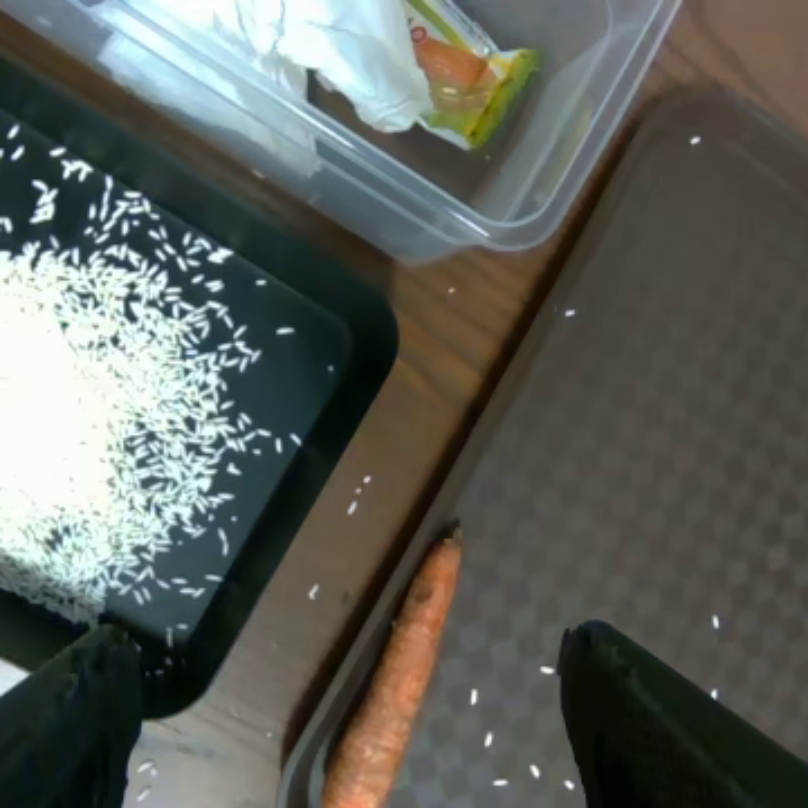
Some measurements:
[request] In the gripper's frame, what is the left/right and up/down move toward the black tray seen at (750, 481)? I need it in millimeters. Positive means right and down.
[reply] +202, +120
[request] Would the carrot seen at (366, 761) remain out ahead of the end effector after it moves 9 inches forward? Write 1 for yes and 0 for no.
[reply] 0
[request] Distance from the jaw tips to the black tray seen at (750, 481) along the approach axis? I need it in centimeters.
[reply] 24
